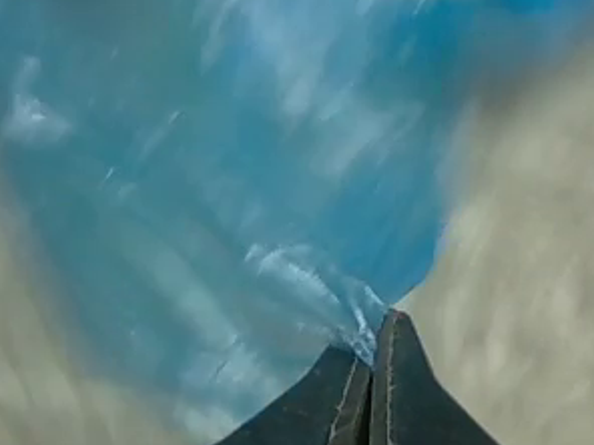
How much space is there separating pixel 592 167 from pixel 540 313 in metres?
0.071

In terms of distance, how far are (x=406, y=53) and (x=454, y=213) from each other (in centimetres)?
7.0

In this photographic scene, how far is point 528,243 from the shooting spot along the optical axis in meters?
0.331

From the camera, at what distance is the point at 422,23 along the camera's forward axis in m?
0.329

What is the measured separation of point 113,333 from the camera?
0.295m

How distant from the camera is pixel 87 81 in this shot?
30.3cm

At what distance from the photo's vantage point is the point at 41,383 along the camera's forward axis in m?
0.289

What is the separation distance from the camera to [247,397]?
299mm

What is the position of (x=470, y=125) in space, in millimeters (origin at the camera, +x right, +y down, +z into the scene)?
(74, -42, 332)

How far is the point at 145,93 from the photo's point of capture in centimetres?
30.7

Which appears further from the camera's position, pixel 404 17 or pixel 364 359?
pixel 404 17

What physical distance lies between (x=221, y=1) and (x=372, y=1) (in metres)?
0.061

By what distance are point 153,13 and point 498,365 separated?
0.196 metres

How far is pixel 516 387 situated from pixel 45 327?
0.185 metres

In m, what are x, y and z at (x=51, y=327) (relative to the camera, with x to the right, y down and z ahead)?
(-0.086, 0.037, 0.292)

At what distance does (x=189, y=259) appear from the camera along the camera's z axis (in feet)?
0.990

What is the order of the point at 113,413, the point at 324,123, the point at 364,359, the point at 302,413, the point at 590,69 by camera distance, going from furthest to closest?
the point at 590,69, the point at 324,123, the point at 113,413, the point at 364,359, the point at 302,413

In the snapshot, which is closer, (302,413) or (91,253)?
(302,413)

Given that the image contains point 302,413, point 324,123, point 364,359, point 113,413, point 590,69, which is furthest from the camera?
point 590,69

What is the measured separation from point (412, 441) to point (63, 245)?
0.231 m

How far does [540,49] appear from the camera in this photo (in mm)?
343

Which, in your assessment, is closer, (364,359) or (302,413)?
(302,413)

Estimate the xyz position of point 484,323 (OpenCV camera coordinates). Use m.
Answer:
(0.078, 0.042, 0.322)
